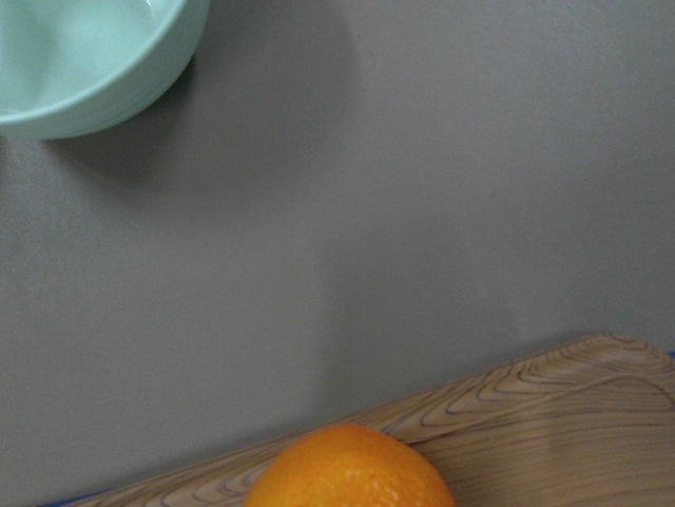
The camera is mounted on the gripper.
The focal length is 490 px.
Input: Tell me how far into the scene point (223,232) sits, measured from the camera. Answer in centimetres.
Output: About 21.1 centimetres
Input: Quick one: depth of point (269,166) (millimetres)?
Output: About 215 millimetres
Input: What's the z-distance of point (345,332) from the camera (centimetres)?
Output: About 20.0 centimetres
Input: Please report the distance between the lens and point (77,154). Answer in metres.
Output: About 0.222 metres
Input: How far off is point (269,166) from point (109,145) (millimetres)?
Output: About 75 millimetres
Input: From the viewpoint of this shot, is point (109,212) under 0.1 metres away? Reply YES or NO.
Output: NO
